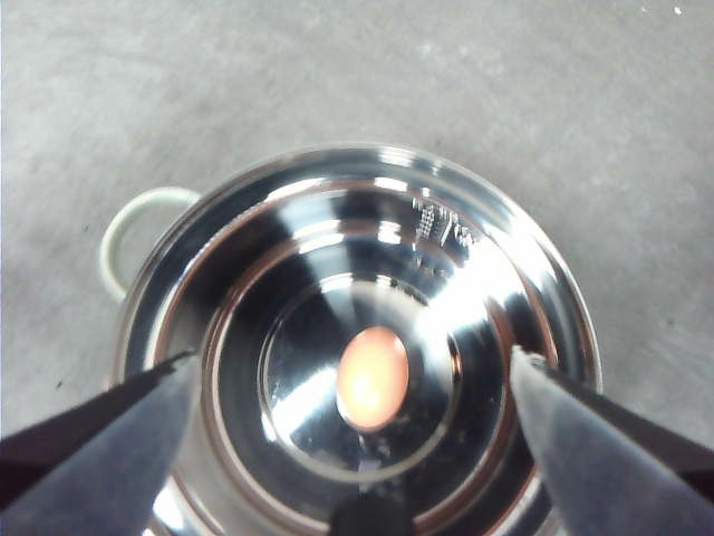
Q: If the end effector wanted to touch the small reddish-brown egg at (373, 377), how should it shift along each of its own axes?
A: right 5 millimeters, then down 113 millimeters, then forward 163 millimeters
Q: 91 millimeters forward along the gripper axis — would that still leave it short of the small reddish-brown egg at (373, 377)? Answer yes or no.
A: yes
